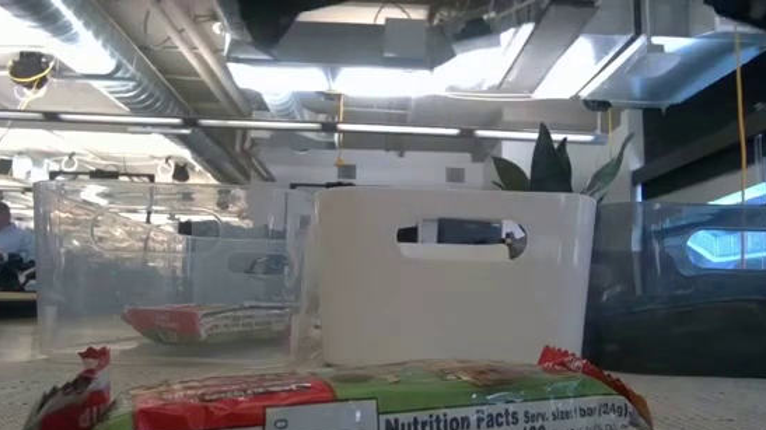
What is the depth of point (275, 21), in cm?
37.1
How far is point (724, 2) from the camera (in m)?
0.333
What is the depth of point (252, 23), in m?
0.348
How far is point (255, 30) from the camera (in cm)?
35.6
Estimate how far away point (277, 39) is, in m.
0.369
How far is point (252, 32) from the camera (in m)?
0.363
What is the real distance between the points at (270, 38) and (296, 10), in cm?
3.4
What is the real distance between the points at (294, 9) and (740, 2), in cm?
33.2
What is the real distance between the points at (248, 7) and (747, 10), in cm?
35.7
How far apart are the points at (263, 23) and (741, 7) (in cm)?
34.8
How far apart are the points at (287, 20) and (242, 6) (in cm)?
4.1
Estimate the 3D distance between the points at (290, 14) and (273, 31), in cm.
1.9
